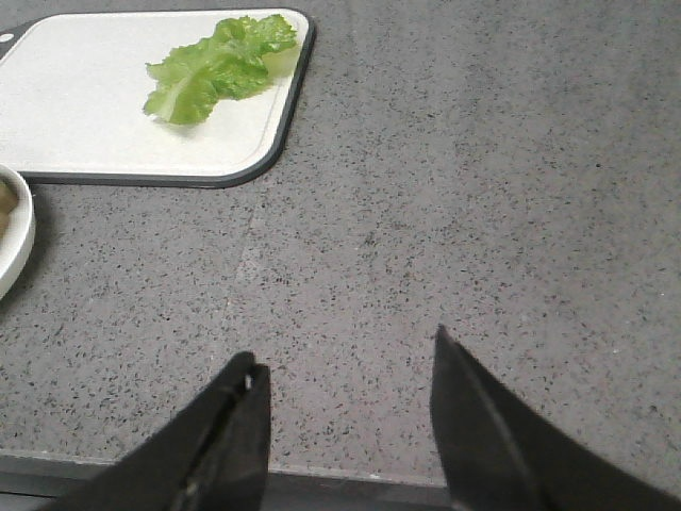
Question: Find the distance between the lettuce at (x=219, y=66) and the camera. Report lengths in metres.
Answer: 0.445 m

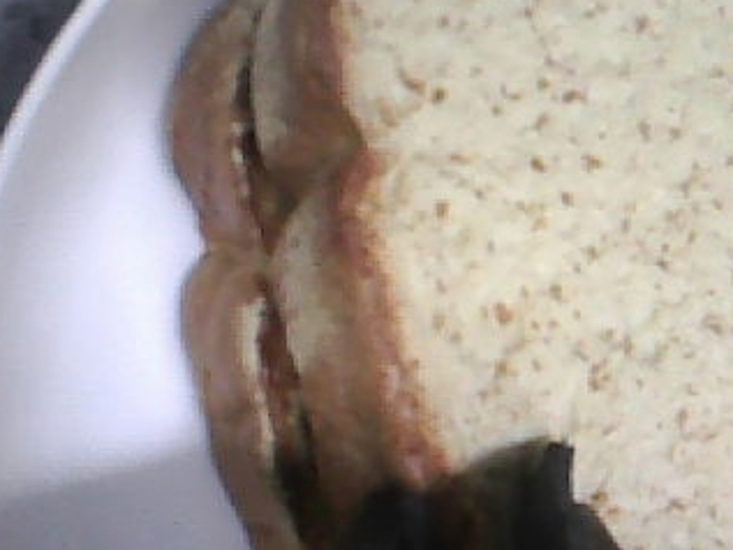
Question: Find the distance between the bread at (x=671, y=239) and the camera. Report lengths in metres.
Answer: 0.138 m

